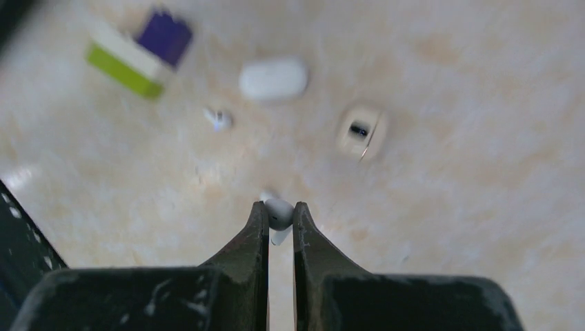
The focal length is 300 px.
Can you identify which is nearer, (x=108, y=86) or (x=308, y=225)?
(x=308, y=225)

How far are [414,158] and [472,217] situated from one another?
0.091 metres

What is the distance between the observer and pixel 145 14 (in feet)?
0.994

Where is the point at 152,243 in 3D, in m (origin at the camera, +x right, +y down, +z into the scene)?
(-0.150, 0.081, 0.319)

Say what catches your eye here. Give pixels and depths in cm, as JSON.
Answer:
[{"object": "shut white pebble case", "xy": [273, 78], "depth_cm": 28.5}, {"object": "cream case", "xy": [361, 131], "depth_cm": 28.8}]

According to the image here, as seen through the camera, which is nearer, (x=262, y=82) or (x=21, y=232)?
(x=262, y=82)

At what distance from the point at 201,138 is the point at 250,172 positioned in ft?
0.204

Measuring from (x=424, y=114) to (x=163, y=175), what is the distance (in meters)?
0.282

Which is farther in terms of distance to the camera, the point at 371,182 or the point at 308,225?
the point at 371,182

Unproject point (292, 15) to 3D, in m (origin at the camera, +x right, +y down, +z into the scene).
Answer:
(0.000, -0.156, 0.304)

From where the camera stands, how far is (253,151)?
0.313 meters

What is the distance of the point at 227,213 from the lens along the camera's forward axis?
0.317m

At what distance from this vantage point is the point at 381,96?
309 millimetres

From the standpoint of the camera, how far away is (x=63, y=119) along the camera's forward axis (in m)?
0.310

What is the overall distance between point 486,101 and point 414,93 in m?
0.076

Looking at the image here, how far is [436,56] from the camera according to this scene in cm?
30.7

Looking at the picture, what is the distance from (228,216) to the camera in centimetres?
31.7

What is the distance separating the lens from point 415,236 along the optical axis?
320 mm
